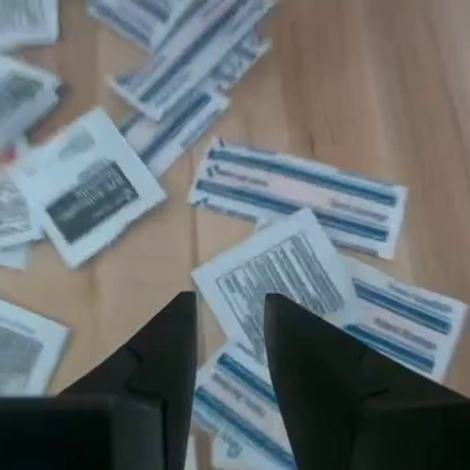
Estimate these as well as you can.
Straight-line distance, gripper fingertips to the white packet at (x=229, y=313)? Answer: 7.1 cm
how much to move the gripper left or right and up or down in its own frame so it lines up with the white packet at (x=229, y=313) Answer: right by 0.5 cm, down by 3.8 cm
